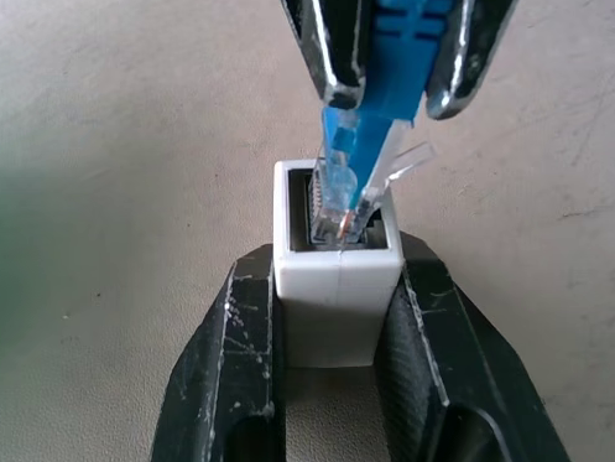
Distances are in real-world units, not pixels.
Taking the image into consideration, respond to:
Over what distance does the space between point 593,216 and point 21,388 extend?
12.4 centimetres

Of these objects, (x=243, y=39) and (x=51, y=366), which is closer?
(x=51, y=366)

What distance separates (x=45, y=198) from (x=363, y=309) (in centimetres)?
9.0

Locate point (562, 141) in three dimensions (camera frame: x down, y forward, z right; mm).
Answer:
(-22, 124, 63)

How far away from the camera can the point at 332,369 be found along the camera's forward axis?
8.9cm

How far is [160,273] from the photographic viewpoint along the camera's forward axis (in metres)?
0.104

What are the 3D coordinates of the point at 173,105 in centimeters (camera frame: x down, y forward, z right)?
(-3.6, 13.9, -3.9)

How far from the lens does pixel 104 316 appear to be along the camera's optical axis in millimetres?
99

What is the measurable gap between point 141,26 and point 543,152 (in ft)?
0.441

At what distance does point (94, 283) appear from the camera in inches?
4.07

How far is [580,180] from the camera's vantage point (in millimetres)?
117

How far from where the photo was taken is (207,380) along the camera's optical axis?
2.41 inches

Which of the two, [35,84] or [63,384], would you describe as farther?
[35,84]

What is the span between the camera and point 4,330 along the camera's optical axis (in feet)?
0.320

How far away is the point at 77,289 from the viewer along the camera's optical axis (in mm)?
103

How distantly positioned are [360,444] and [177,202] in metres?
0.068

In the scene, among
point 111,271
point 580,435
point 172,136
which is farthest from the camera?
point 172,136

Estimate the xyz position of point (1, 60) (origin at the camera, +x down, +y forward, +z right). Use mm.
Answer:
(-59, 159, -105)

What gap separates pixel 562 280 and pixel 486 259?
1.5cm

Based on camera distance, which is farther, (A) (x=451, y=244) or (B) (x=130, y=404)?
(A) (x=451, y=244)

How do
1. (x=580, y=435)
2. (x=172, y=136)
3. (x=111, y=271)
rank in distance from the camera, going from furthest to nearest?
(x=172, y=136), (x=111, y=271), (x=580, y=435)

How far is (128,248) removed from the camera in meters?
0.109
